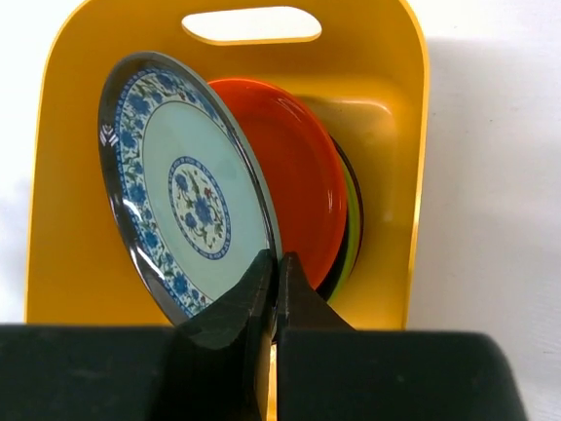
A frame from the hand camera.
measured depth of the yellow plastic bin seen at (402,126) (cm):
24
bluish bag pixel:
not in view
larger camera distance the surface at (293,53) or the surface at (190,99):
surface at (293,53)
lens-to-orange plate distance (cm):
22
